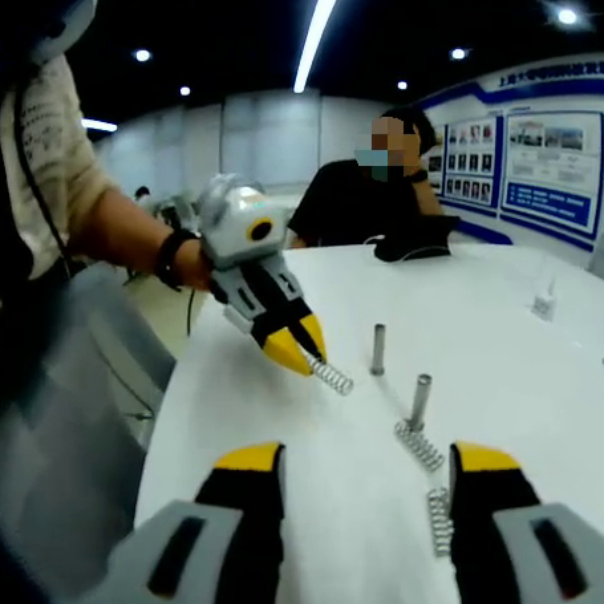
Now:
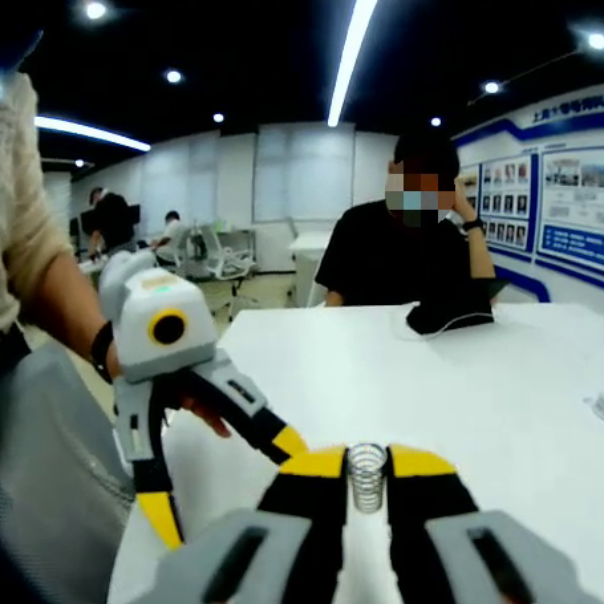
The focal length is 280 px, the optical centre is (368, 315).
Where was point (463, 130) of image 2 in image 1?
[430, 93]
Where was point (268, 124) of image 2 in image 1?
[235, 93]
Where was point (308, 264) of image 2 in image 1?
hidden
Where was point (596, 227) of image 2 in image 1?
[559, 185]
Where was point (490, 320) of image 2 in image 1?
[446, 253]
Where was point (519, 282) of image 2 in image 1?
[486, 235]
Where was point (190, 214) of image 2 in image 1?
[159, 188]
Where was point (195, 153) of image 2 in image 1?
[161, 128]
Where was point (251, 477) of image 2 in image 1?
hidden
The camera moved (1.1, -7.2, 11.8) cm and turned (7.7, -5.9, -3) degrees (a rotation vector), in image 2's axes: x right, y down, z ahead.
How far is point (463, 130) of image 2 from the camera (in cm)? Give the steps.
Same point in image 1: (430, 93)
Lens distortion: too large to triangulate
Depth ≈ 341.0 cm
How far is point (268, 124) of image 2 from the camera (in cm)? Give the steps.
Same point in image 1: (235, 93)
Lens distortion: too large to triangulate
Depth ≈ 369.8 cm
